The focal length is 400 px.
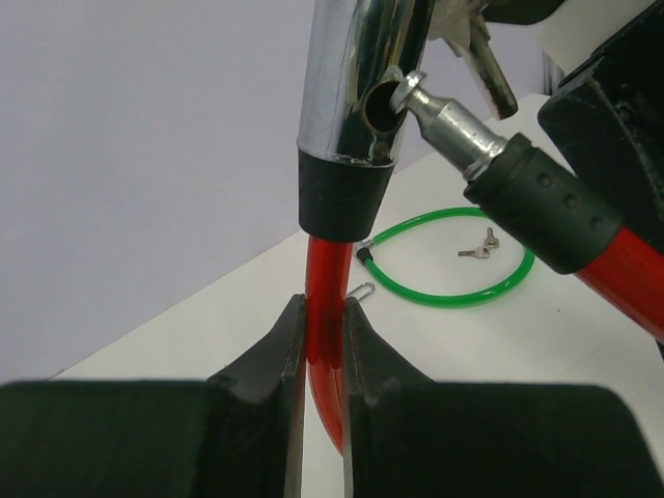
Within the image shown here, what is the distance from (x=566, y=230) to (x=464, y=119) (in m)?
0.03

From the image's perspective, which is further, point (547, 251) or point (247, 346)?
point (247, 346)

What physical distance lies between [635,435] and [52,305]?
745 millimetres

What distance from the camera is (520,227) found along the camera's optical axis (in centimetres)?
7.2

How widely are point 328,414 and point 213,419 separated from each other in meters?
0.10

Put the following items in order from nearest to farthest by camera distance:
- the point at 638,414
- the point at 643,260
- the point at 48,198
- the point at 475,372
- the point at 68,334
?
the point at 643,260
the point at 638,414
the point at 475,372
the point at 48,198
the point at 68,334

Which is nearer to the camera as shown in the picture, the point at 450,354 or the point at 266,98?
the point at 450,354

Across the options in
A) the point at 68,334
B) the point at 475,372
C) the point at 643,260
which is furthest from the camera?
the point at 68,334

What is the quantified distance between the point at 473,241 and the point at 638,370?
24.3 cm

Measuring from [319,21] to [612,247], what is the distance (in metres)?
0.07

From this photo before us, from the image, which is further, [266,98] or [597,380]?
[266,98]

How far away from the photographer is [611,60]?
0.10 metres

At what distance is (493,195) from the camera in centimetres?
7.1

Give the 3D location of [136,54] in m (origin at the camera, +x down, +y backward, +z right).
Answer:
(-0.253, -0.505, -0.251)

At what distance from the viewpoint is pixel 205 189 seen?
624 millimetres

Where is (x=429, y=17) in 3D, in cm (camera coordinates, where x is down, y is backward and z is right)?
(-4.8, -8.0, 1.9)

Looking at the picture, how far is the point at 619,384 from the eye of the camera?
1.158 feet

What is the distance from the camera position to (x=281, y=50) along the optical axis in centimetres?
57.2

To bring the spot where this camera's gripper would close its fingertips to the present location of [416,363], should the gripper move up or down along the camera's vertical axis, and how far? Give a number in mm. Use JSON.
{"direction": "down", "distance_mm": 102}

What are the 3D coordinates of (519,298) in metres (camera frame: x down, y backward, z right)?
(0.050, -0.457, 0.210)

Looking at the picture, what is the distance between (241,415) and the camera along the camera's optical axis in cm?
4.4

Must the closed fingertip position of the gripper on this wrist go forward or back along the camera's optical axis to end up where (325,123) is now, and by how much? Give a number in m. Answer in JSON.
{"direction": "back", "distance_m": 0.065}

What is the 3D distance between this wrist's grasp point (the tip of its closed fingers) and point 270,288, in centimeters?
49.7

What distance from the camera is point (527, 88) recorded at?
0.78m

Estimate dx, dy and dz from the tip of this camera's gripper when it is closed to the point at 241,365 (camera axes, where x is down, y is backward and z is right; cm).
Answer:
(0.5, 6.4, -1.6)

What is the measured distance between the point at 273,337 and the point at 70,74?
55.0cm

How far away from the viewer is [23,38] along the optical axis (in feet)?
1.50
